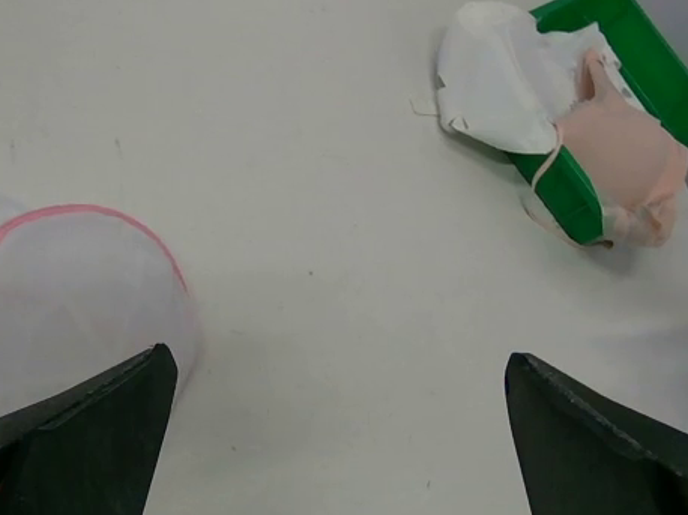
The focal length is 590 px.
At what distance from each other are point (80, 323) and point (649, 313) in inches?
22.99

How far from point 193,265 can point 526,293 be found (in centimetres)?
31.4

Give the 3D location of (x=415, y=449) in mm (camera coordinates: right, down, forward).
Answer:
(53, 143, 428)

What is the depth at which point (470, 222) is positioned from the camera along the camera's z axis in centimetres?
55.4

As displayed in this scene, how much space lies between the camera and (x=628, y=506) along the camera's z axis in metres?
0.079

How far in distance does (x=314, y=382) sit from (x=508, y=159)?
0.342 metres

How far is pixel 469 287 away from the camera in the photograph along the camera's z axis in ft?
1.706

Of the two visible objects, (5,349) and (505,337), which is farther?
(505,337)

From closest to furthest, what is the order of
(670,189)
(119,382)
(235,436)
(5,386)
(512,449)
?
(119,382) → (5,386) → (235,436) → (512,449) → (670,189)

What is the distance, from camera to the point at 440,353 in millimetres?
476

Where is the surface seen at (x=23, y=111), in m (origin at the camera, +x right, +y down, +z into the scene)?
(-0.210, -0.095, 0.395)

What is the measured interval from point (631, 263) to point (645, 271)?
0.023 metres

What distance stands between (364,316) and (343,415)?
8.1 cm

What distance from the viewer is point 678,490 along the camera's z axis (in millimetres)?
67

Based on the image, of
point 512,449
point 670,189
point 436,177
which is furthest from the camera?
point 670,189

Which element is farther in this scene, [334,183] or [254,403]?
[334,183]

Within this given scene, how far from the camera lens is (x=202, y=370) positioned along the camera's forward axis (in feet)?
1.246

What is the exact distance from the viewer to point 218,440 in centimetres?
36.6

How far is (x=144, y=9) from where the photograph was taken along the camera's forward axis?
47.6 cm

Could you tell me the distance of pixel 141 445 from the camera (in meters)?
0.128

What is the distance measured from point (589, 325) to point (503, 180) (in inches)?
6.67

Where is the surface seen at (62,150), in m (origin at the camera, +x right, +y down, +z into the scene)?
(-0.186, -0.070, 0.396)

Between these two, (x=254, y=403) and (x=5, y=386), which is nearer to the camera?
(x=5, y=386)
